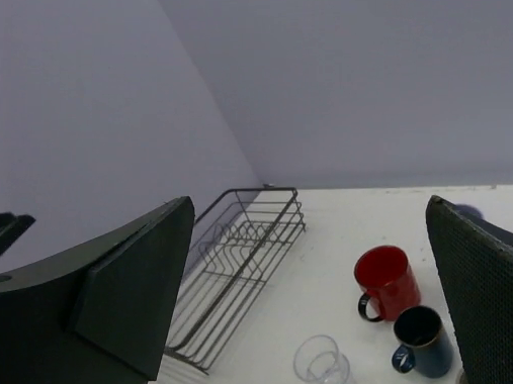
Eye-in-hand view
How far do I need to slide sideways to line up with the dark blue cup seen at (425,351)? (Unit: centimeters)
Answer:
14.3 right
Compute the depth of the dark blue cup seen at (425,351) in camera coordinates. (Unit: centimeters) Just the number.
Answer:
48.8
